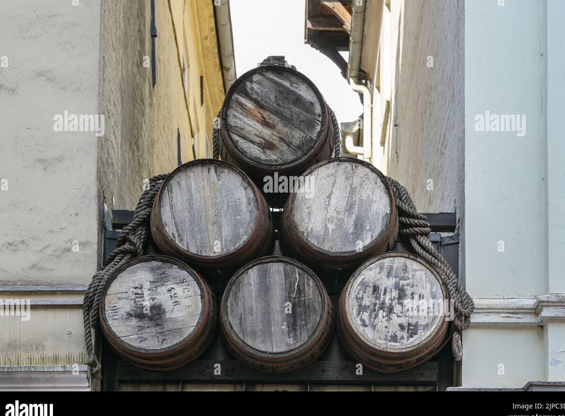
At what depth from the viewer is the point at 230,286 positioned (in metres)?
6.68

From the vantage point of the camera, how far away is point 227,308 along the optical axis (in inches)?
262

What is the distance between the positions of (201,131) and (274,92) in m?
12.6

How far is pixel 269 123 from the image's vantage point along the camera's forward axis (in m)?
7.37

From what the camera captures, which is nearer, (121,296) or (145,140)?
(121,296)

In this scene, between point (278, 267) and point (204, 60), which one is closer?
point (278, 267)

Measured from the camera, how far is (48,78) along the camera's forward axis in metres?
7.36

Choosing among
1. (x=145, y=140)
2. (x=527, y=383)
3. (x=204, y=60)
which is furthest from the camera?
(x=204, y=60)

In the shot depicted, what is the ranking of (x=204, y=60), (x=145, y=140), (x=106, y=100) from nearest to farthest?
(x=106, y=100) < (x=145, y=140) < (x=204, y=60)

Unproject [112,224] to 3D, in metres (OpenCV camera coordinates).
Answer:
(-1.16, 0.11, 7.44)

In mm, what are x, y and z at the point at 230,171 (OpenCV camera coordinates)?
(-333, -238, 7045)

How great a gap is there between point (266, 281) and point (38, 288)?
1460mm

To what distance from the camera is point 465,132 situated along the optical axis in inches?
285

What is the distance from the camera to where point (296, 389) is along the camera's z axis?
680 centimetres

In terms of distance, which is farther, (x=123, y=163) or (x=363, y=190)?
(x=123, y=163)

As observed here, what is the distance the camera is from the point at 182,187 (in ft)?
23.0

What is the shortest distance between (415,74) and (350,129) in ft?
35.8

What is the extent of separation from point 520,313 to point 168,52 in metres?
7.82

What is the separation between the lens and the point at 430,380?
6773 mm

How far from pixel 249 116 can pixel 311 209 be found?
0.89m

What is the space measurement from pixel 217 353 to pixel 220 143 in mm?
1500

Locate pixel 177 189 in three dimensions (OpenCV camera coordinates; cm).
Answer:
(-68, -12, 701)
